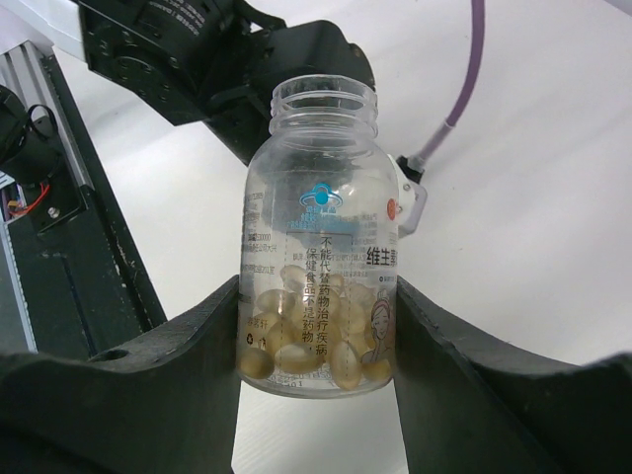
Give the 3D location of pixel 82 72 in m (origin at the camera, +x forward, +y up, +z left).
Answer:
(0.631, 0.276, 0.394)

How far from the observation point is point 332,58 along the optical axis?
21.2cm

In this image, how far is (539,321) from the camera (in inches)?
14.74

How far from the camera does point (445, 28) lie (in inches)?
21.33

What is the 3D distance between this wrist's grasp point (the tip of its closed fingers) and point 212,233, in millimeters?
349

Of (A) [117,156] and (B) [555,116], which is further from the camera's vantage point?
(A) [117,156]

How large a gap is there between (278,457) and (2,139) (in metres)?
0.475

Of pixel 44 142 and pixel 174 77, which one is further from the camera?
pixel 44 142

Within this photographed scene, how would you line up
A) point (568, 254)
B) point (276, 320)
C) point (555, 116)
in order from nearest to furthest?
point (276, 320) < point (568, 254) < point (555, 116)

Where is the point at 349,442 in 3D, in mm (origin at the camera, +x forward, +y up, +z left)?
(360, -191, -27)

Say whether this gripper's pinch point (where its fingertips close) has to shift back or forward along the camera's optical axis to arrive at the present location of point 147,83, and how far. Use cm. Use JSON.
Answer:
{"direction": "forward", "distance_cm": 7.3}

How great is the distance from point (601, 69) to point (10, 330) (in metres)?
0.790

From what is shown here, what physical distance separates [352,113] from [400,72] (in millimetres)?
462

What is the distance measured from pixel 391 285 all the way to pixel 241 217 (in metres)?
0.379

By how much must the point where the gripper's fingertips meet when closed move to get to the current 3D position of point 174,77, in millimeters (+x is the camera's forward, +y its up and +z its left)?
(69, 109, 82)

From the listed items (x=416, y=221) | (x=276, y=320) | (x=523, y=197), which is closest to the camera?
(x=276, y=320)

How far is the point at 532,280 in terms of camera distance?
1.280 feet

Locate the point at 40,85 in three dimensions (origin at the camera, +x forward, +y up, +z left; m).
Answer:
(0.630, 0.255, 0.462)

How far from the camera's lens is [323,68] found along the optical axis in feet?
0.679

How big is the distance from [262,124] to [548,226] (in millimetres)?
325

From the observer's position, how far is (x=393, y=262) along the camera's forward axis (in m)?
0.117

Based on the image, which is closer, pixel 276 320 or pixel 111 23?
pixel 276 320

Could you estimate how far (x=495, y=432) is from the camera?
0.198 ft

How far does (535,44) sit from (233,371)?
0.580 metres

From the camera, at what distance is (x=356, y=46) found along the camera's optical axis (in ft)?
0.777

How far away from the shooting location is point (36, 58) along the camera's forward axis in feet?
2.177

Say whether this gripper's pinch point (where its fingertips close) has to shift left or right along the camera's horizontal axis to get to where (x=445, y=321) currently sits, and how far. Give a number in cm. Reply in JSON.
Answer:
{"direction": "right", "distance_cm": 3.3}
